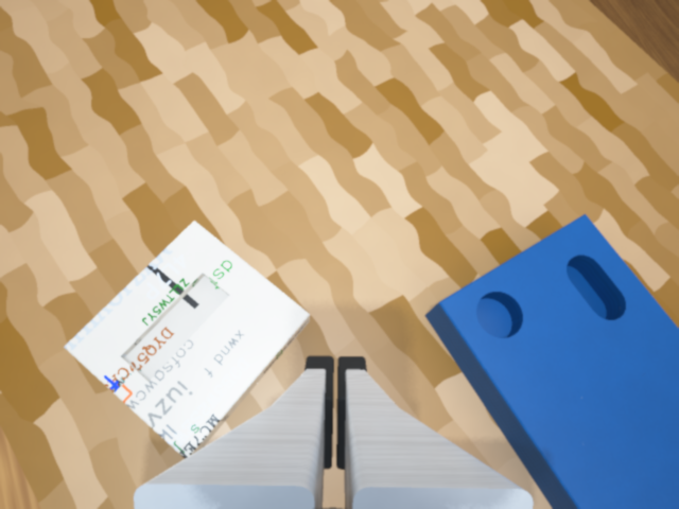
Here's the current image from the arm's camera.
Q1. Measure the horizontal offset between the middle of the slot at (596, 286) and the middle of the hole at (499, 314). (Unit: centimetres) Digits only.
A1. 4

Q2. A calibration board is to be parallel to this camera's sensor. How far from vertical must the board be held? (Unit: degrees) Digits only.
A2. 69

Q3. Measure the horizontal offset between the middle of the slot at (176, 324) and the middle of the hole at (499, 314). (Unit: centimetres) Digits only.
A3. 11

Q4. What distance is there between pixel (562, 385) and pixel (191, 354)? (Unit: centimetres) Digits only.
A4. 13

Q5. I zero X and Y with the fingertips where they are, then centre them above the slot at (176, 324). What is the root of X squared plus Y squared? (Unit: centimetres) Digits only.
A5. 6

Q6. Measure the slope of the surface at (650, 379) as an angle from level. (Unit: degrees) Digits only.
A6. 0

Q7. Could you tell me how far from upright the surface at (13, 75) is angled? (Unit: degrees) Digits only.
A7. 90

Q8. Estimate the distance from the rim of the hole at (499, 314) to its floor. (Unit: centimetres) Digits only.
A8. 1

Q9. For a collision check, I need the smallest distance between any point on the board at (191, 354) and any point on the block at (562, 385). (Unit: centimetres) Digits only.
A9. 4

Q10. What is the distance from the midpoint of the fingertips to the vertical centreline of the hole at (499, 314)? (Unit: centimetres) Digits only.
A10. 7

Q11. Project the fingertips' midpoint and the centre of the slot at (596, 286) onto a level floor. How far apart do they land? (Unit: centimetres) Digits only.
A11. 10

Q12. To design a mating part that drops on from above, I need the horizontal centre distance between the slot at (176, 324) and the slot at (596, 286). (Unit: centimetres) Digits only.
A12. 15

